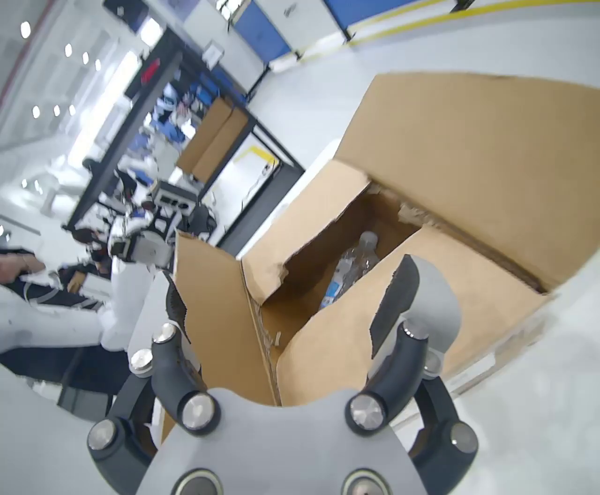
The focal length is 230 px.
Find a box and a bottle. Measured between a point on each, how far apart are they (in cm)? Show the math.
Box: at (478, 176), depth ≈ 17.0 cm
Bottle: at (357, 262), depth ≈ 36.8 cm
Offset across the image ≈ 9.3 cm
Depth offset = 36.8 − 17.0 = 19.8 cm
Straight-line distance = √(offset across the image² + depth offset²) = √(9.3² + 19.8²) = 21.9 cm
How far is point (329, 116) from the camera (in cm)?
179.7
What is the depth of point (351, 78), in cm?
186.5
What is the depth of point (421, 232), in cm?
20.7
